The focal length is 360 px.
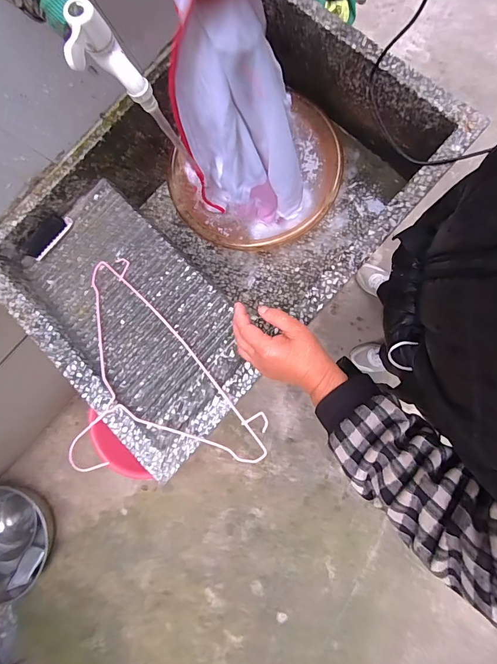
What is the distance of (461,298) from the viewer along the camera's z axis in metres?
0.246

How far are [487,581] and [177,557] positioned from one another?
131.5 centimetres

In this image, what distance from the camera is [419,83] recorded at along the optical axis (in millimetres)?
450

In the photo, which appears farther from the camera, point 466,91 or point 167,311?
point 466,91

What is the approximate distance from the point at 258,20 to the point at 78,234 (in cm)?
45.6

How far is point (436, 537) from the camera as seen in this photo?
0.316 m

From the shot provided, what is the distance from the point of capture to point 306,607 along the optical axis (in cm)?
133.8

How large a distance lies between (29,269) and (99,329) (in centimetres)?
19.4

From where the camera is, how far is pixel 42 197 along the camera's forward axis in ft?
1.870

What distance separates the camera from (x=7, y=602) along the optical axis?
1428mm

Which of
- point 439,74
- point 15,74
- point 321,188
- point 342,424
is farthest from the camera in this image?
point 439,74

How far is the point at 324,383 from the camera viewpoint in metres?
0.398

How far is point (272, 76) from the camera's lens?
1.113 ft

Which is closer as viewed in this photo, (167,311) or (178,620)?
(167,311)

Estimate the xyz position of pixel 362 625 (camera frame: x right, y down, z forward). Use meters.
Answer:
(0.382, 0.918, 1.303)

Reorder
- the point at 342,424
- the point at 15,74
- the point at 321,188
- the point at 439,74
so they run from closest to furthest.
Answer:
the point at 342,424 → the point at 15,74 → the point at 321,188 → the point at 439,74

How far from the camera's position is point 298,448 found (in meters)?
1.312

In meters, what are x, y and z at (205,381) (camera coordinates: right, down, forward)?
(-0.054, 0.058, 0.514)

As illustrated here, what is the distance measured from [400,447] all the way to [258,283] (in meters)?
0.430

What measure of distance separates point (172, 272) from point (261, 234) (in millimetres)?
198

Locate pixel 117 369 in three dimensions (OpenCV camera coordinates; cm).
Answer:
(-18.6, 4.3, 55.4)

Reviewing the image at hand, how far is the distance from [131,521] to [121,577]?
179 mm
